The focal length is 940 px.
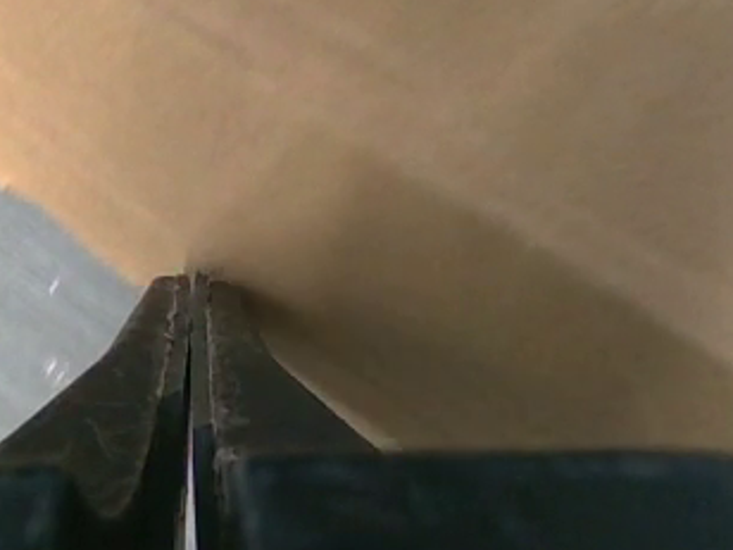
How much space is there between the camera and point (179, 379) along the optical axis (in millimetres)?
104

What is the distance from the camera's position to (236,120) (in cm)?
16.6

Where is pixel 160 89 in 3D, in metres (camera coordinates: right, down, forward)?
(-0.038, -0.035, 0.170)

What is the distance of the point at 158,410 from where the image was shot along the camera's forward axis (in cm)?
9.2

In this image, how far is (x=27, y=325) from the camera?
0.631 feet

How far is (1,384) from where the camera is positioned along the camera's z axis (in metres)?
0.19

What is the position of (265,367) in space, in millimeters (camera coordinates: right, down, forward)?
(-11, 10, 105)

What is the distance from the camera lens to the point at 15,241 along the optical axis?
193 mm

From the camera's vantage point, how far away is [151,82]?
6.72 inches

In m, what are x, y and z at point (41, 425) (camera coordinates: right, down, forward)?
(-0.031, 0.014, 0.087)

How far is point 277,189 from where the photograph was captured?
167mm

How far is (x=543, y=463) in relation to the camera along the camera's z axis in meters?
0.04

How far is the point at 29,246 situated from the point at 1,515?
0.556 feet
